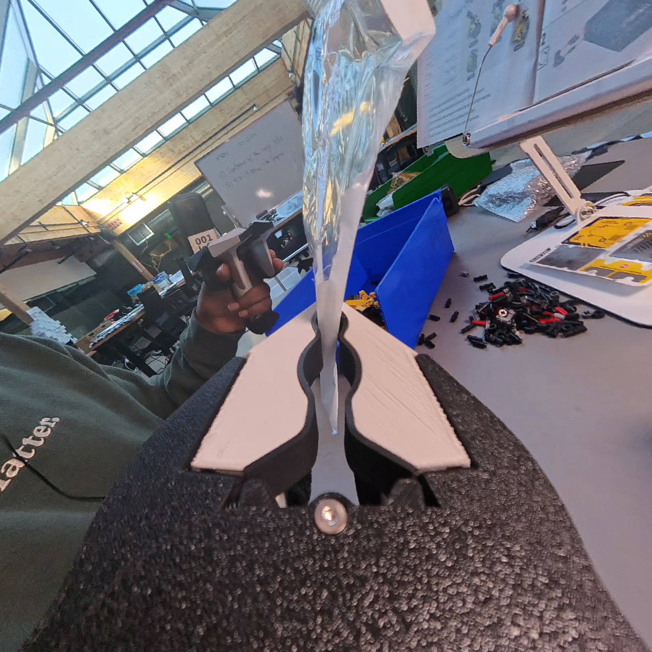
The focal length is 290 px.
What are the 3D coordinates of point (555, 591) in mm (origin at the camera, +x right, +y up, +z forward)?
(34, -39, 42)

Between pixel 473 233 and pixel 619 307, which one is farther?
pixel 473 233

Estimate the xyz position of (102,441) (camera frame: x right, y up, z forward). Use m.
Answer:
(-0.227, -0.116, 0.301)

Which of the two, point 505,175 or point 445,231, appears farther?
point 505,175

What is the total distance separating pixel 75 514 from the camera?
0.767 ft

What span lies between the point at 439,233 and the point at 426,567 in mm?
455

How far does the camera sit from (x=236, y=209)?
8.164ft

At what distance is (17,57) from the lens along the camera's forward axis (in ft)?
15.45

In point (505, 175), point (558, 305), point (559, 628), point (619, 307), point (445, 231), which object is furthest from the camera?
point (505, 175)

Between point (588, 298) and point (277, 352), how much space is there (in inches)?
11.97

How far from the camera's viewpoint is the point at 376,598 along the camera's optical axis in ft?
0.14

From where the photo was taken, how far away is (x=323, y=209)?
10.0cm

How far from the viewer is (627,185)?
36.4 centimetres

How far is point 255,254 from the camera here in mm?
356

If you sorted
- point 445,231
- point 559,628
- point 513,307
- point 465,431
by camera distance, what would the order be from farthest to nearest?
point 445,231 → point 513,307 → point 465,431 → point 559,628

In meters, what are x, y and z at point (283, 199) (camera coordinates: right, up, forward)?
(-0.368, 1.102, 2.537)

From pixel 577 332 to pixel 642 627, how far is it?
190mm

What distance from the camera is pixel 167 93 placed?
4592 mm

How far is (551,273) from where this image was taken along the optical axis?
313mm

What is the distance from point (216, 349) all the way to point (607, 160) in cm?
67.1

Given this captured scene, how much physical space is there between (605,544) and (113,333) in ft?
12.30

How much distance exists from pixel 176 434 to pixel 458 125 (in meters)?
0.41

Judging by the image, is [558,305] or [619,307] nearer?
[619,307]
